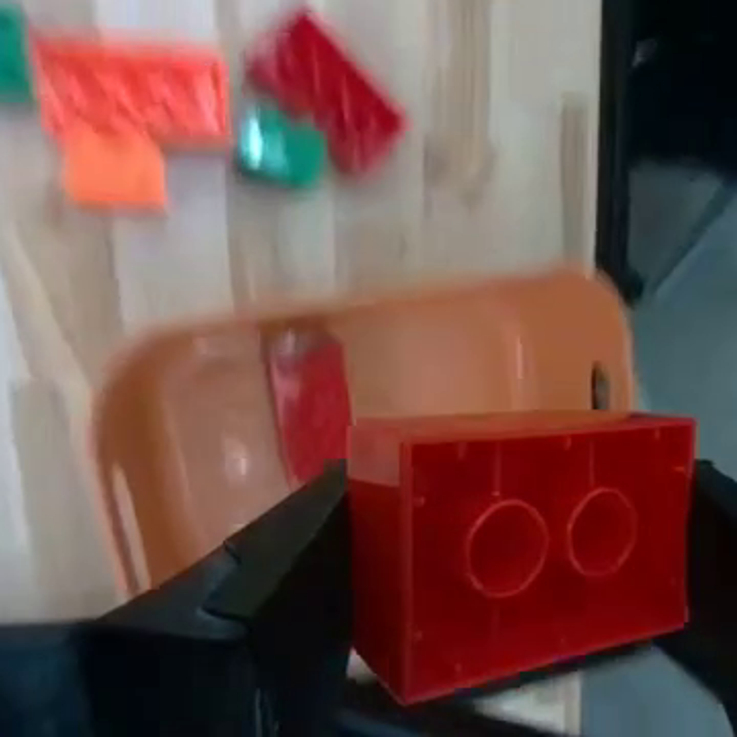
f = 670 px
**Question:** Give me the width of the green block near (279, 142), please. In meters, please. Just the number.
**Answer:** 0.025

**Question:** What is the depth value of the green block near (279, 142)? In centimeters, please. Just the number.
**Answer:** 25.9

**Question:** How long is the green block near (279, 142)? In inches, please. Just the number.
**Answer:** 1.4

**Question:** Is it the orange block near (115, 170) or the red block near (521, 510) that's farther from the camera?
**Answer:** orange block

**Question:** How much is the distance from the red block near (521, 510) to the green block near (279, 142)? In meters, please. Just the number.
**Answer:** 0.218

